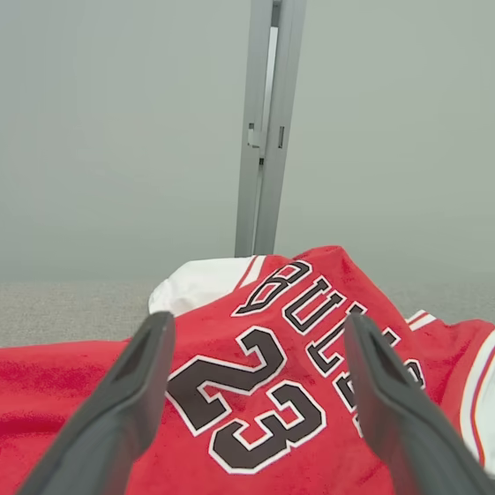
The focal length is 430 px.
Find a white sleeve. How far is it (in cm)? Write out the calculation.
Pixel: (205, 279)
Opposite edges: (148, 302), (263, 256)
Apparent size = sqrt((263 - 148)^2 + (302 - 256)^2) = 124 px
Real size: about 10.8 cm
Distance = focal length * real size / apparent size = 430 * 10.8 / 124 = 37.5 cm
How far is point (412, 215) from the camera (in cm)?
84.6
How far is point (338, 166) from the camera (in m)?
0.768
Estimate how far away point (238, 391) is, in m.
0.281
